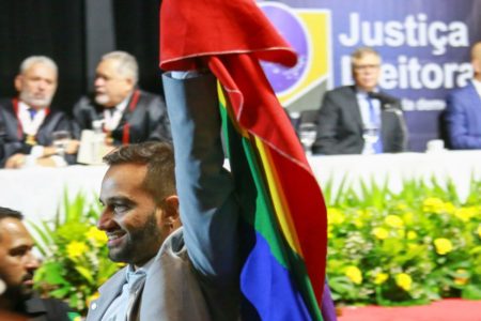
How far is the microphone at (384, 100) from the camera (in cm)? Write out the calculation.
Opposite edges: (368, 93), (401, 107)
True size across the view ≈ 23.7 cm
Size in the image = √((401 - 368)² + (107 - 93)²) = 36 px
Focal length ≈ 1650 px
Distance = focal length · true size / size in the image = 1650 · 23.7 / 36 = 1086.2 cm
